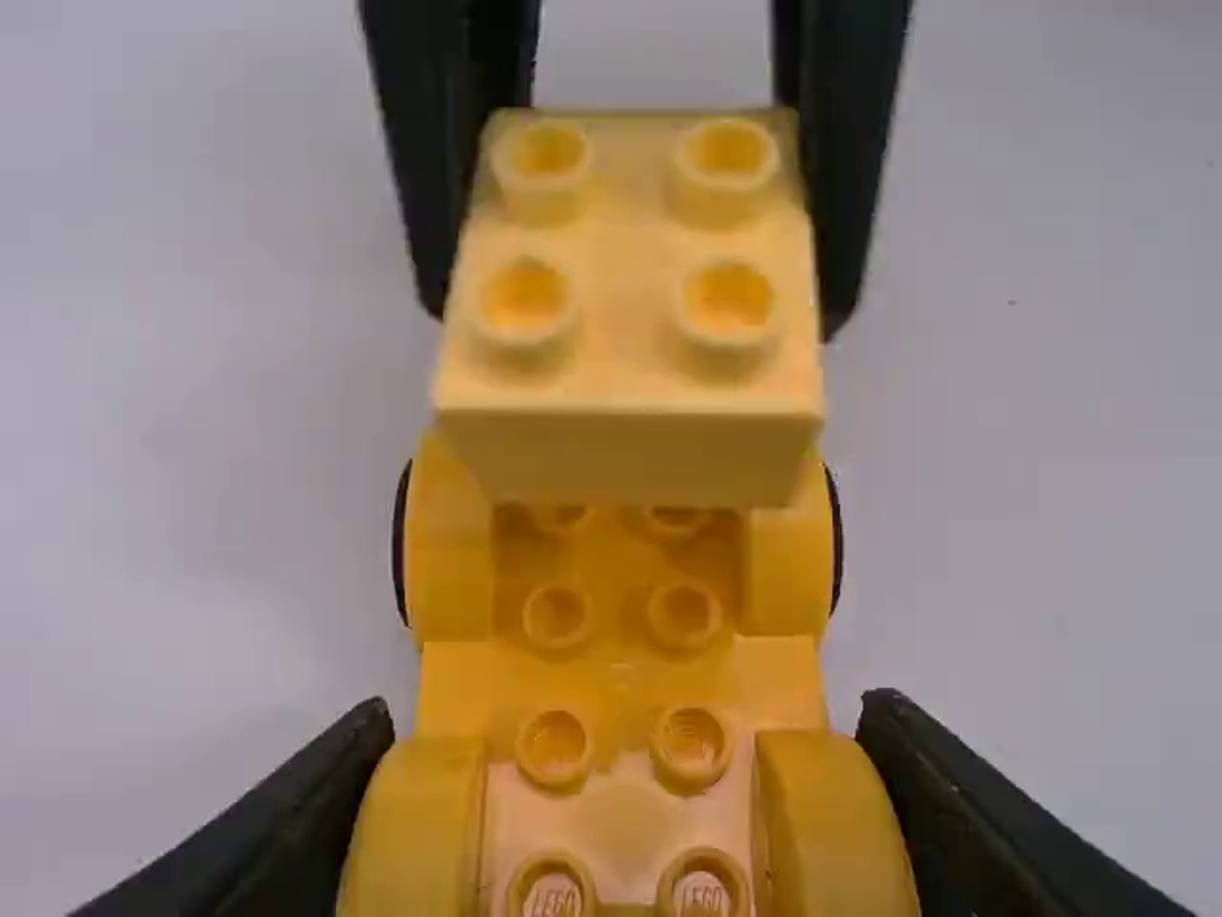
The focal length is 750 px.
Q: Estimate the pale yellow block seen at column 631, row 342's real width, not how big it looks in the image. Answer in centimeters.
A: About 3.2 centimeters.
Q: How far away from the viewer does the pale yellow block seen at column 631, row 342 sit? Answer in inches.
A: About 2.5 inches.
